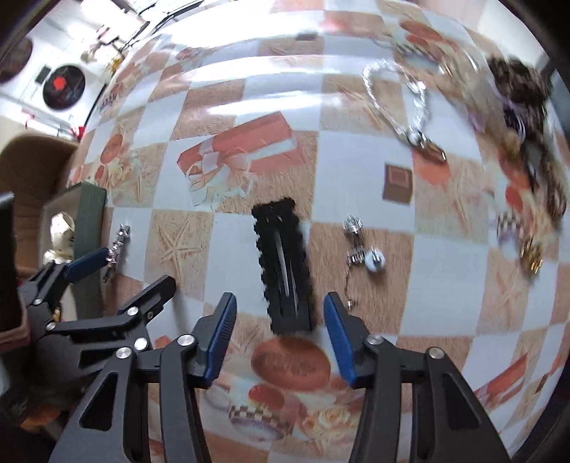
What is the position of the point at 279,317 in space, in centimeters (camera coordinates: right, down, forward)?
(0.0, 4.3, 12.2)

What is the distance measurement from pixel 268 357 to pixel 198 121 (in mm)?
194

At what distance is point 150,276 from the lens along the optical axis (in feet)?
0.52

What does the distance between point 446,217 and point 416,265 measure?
40mm

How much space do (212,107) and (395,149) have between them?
15.2 cm

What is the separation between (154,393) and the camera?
153 mm

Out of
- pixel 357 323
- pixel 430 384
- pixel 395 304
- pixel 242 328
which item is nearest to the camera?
pixel 430 384

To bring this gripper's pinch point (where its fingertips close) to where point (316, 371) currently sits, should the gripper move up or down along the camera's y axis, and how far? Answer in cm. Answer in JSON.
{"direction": "down", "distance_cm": 4.7}

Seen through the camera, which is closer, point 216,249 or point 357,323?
point 357,323

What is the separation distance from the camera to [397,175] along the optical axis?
0.12 metres

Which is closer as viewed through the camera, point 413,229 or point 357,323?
point 357,323

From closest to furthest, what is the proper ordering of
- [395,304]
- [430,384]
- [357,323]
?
1. [430,384]
2. [357,323]
3. [395,304]

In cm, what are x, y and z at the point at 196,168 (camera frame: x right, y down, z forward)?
(-6.5, -5.8, 15.6)

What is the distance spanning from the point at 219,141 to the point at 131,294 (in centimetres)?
15.4

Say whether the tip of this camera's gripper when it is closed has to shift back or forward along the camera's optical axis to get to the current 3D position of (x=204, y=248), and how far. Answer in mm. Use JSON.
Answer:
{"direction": "forward", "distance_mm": 19}

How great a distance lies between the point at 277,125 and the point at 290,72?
6.1cm

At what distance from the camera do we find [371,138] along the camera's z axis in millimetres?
126

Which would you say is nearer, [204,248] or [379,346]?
[379,346]

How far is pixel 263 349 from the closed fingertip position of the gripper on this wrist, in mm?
36

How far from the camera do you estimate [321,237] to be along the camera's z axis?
5.12 inches

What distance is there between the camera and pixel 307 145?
136mm

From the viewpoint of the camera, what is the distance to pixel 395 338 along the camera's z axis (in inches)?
4.49

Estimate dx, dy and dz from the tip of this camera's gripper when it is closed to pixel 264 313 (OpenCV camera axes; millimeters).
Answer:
(-10, 8, 5)

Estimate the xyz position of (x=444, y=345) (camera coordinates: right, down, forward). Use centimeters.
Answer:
(11.1, 6.9, 10.4)

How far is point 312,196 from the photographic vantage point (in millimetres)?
133

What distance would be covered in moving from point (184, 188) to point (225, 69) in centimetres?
12.9

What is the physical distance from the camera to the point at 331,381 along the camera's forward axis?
12.0 cm
